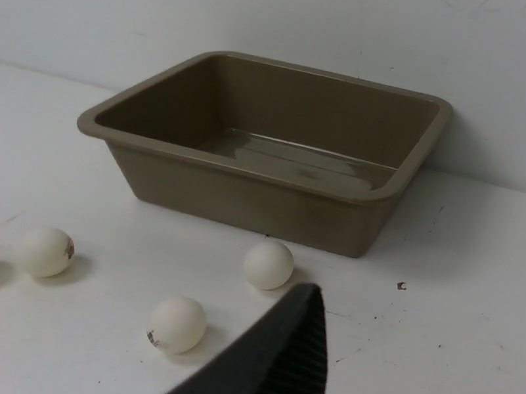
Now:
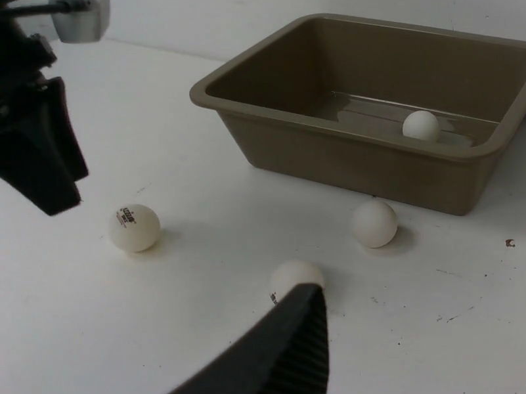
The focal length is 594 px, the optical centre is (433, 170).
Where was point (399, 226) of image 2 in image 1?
[295, 267]
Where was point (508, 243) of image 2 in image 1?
[400, 286]
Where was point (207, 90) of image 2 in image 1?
[97, 119]
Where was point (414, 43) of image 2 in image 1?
[319, 87]
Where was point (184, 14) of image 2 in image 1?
[76, 39]
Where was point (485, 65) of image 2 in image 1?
[387, 114]
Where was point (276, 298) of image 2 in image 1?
[154, 336]
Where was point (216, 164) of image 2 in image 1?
[98, 196]
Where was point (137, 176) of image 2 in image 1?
[8, 205]
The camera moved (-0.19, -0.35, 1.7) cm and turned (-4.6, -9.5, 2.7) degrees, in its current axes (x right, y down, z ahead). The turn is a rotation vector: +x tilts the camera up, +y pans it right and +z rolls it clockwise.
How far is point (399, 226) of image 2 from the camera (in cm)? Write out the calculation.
In image 1: (295, 267)
Lens distortion: small
Corrected for the turn = (295, 267) rotated by (4.6, 9.5, -2.7) degrees = (400, 221)
Disparity in y = 221 − 226 = -5 px, too small to triangulate
Depth by eye ≈ 54.1 cm
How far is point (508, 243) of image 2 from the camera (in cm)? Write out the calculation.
In image 1: (400, 286)
Lens distortion: small
Corrected for the turn = (400, 286) rotated by (4.6, 9.5, -2.7) degrees = (503, 237)
Disparity in y = 237 − 243 = -6 px, too small to triangulate
Depth by eye ≈ 51.9 cm
